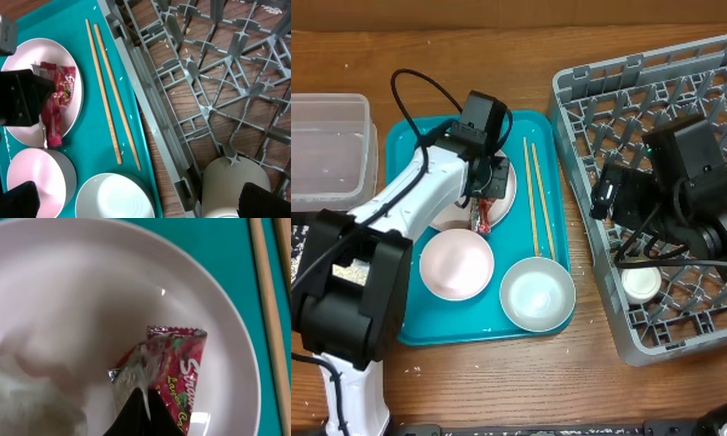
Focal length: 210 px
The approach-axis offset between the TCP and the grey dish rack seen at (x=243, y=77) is 18.5 cm.
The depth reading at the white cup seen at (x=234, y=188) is 19.2 cm.
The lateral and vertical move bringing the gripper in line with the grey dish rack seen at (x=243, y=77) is 12.9 cm right and 0.7 cm up.
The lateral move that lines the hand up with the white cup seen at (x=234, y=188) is 8.8 cm right.
